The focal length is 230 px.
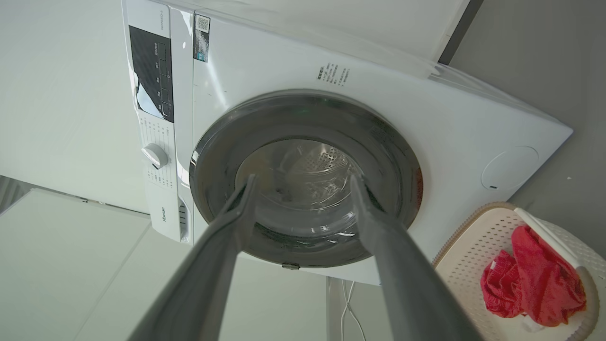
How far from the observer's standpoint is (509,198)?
1.788ft

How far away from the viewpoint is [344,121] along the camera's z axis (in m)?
0.386

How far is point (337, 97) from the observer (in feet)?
1.206

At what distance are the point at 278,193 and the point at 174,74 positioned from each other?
34.4 cm

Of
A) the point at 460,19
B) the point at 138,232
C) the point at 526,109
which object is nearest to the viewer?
the point at 526,109

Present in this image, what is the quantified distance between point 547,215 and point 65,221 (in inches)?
90.34

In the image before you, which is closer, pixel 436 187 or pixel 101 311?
pixel 436 187

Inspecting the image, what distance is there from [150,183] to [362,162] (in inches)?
20.06

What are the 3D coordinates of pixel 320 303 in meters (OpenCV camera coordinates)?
(0.116, 0.793, 1.359)

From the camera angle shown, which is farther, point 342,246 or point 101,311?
point 101,311

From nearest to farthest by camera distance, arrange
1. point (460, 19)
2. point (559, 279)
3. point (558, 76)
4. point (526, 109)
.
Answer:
point (559, 279) < point (526, 109) < point (558, 76) < point (460, 19)

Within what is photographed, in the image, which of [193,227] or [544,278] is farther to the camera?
[193,227]

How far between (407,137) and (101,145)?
64.28 inches

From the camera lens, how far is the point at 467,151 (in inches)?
17.77

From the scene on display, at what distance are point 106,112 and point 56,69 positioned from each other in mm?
296

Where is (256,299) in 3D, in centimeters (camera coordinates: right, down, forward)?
(-25.1, 73.8, 131.1)

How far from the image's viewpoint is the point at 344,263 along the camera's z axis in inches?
24.90

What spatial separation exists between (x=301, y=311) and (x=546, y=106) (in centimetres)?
136.7

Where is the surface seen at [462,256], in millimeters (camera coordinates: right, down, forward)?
(364, 199, 515)

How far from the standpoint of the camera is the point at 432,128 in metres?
0.427

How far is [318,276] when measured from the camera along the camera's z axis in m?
1.487

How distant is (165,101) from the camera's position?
44.5cm

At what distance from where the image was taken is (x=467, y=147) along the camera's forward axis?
44.6 cm
